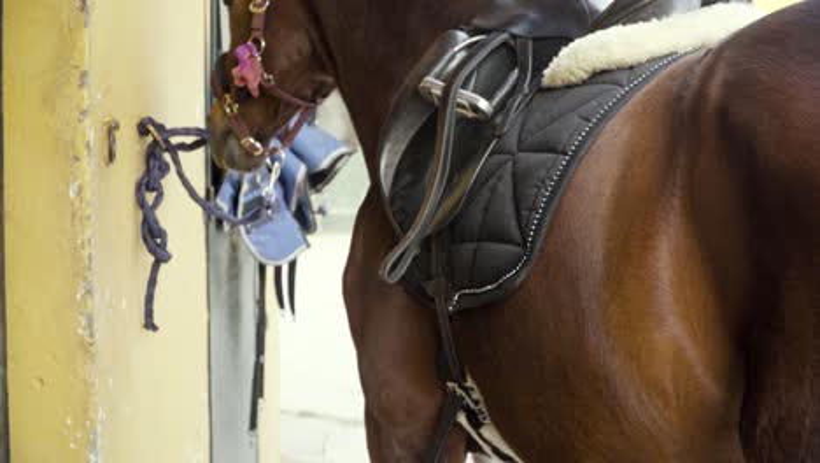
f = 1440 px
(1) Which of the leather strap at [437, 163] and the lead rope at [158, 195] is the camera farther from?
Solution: The lead rope
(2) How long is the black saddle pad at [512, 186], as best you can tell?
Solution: Approx. 0.58 m
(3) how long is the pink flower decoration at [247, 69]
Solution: Approx. 0.12 m
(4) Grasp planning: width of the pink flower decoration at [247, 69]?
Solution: Approx. 0.07 m
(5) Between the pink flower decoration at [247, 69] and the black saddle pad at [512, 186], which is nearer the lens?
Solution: The black saddle pad
